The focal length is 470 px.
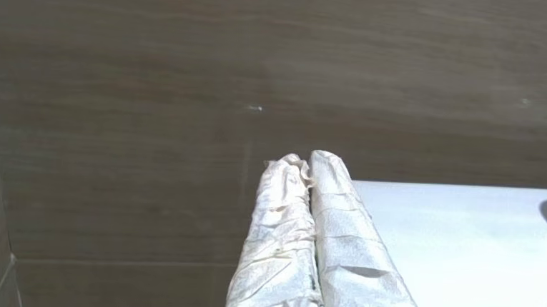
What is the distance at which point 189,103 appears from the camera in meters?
0.417

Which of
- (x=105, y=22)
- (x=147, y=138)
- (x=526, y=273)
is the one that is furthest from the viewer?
(x=147, y=138)

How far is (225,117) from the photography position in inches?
16.94

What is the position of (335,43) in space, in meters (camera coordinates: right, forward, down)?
(0.053, 0.415, -0.095)

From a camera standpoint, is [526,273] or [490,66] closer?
[526,273]

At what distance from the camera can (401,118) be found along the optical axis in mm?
463

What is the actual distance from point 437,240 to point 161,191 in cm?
26.4

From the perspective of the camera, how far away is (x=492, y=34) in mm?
436

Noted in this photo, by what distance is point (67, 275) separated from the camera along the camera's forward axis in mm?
483

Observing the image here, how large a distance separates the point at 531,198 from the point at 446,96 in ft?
0.406

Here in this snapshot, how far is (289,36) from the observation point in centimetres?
40.5

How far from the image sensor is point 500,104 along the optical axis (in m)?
0.473

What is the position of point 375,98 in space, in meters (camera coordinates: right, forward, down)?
(0.095, 0.448, -0.051)

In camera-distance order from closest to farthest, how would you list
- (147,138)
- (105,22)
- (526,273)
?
(526,273), (105,22), (147,138)

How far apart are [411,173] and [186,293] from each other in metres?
0.284

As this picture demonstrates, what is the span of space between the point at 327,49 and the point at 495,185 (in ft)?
0.852

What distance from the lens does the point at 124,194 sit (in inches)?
17.72

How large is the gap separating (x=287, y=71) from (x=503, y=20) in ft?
0.654

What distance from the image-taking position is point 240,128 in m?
0.439

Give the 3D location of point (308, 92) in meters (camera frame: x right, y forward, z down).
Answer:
(0.032, 0.434, -0.055)

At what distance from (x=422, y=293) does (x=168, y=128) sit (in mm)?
265

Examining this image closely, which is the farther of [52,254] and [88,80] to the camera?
[52,254]

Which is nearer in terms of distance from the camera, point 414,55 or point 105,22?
point 105,22
